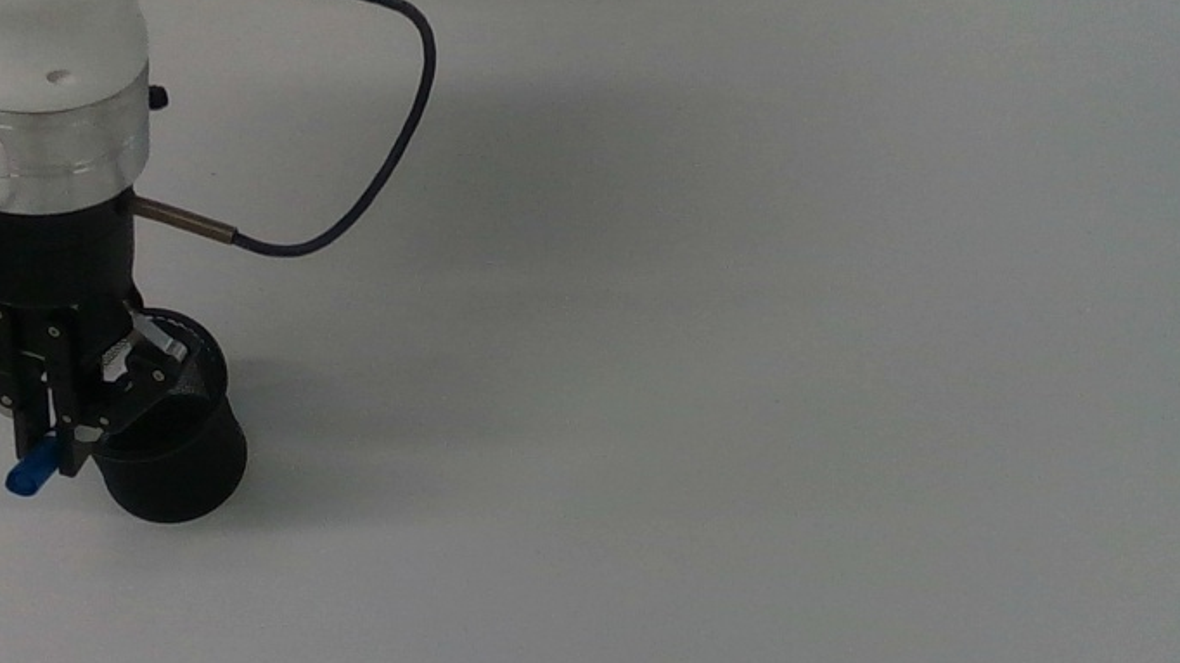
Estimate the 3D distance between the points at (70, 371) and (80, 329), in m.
0.022
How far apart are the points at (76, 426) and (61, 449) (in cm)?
2.3
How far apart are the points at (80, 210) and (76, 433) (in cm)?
14.4
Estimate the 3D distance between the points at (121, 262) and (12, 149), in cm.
8.8
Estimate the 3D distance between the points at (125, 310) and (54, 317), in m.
0.029
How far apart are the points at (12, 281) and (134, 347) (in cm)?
6.9
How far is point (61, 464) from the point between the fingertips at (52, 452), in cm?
1.7
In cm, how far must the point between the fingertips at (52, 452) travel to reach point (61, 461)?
1.8
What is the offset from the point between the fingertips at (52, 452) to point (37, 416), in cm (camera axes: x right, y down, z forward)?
-0.3, -1.7, -1.3
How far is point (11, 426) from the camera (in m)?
0.719
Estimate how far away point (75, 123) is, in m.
0.553
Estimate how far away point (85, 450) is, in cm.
71.9
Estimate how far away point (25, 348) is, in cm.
67.3
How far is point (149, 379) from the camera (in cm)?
66.4
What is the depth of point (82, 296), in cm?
62.4
